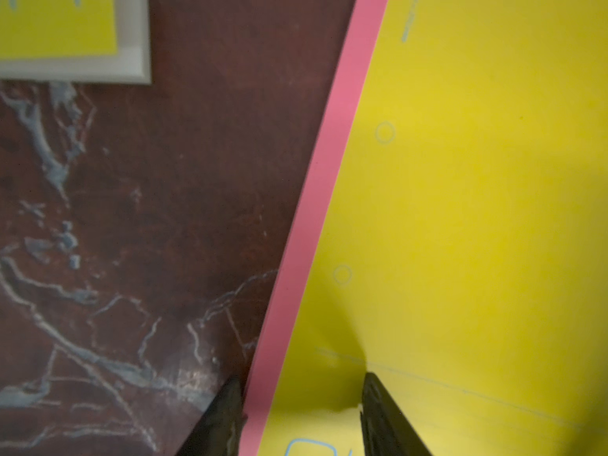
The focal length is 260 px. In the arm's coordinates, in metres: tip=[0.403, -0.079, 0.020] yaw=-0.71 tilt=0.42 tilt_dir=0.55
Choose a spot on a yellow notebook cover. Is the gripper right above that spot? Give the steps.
Yellow notebook cover: pixel (69, 18)
Going straight down, the gripper lands at: (300, 380)
Gap right in the image ≈ -0.064 m
Gap up in the image ≈ 0.106 m
Image right, in the arm's axes = (cos(yaw), sin(yaw)) = (cos(-0.71), sin(-0.71)) = (0.758, -0.652)
Image up, in the arm's axes = (-sin(yaw), cos(yaw)) = (0.652, 0.758)
Move = gap right * image right + gap up * image up = -0.064 * (0.758, -0.652) + 0.106 * (0.652, 0.758) = (0.021, 0.122) m
Target = tip + move = (0.403, -0.079) + (0.021, 0.122) = (0.424, 0.043) m
Distance to move = sqrt(0.021^2 + 0.122^2) = 0.124 m
Lined up (within 0.02 m)? 0.124 >= 0.02, so no
